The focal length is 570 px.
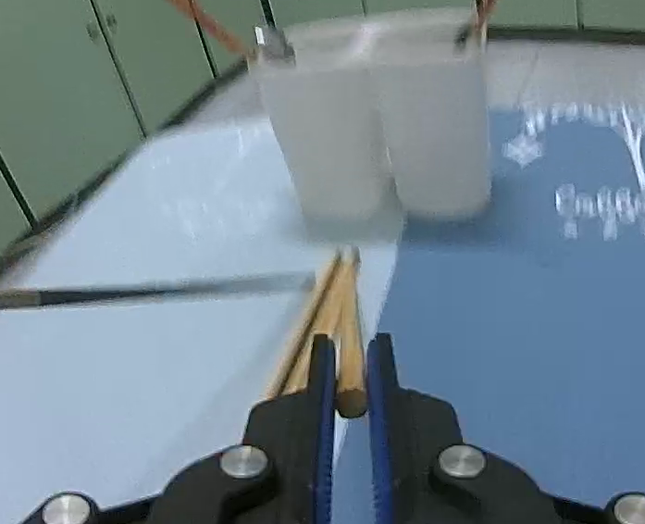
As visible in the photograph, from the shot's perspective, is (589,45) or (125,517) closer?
(125,517)

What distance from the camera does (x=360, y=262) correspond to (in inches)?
14.52

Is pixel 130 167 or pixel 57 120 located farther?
pixel 57 120

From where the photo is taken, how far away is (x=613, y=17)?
160.9 cm

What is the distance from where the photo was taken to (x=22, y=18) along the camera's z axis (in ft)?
4.35

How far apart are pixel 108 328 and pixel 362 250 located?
0.608 feet

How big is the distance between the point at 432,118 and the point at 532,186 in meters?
0.10

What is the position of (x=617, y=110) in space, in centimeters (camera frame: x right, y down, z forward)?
(25.4, -12.7, 42.9)

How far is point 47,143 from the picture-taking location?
1.50m

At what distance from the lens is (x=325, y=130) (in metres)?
0.36

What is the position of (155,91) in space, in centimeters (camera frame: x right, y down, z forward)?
(-56.9, -56.8, 180.4)

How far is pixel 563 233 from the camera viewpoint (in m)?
0.34

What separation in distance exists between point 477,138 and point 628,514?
0.30 metres

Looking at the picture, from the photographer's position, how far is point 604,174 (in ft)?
1.21

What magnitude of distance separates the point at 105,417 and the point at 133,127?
1603 mm

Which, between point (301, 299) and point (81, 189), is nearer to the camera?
point (301, 299)

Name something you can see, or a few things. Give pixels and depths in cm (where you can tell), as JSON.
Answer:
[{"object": "dark slim utensil", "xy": [145, 294]}, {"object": "bench", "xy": [53, 424], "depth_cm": 32.0}]

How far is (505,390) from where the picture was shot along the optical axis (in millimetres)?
267
